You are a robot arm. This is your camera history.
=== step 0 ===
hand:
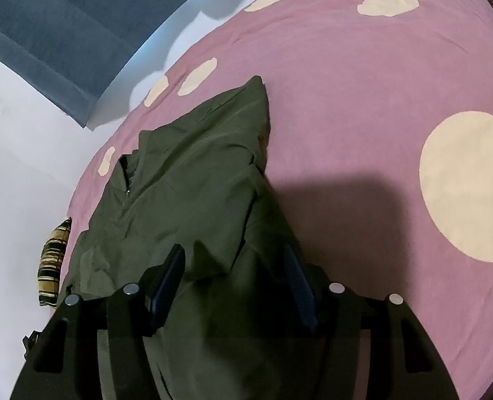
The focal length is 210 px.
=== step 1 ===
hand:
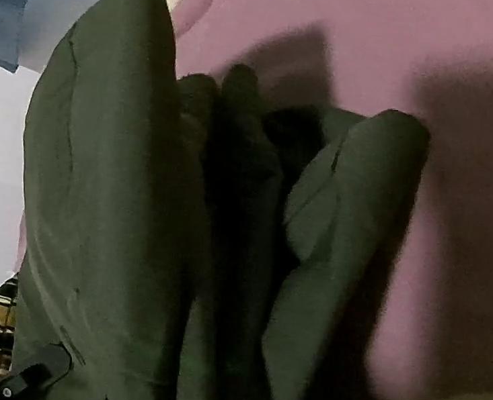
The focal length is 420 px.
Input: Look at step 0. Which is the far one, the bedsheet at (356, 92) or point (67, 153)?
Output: Point (67, 153)
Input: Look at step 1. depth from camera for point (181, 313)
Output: 0.083m
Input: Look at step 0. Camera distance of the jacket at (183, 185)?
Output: 0.196m
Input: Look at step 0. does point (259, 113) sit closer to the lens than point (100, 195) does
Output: Yes
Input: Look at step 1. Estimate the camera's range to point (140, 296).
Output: 0.080m
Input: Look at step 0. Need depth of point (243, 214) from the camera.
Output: 0.142m
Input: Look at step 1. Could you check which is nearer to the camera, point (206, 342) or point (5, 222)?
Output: Point (206, 342)
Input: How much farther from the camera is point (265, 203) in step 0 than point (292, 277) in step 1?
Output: 0.040m
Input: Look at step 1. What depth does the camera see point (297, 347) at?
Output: 0.092m
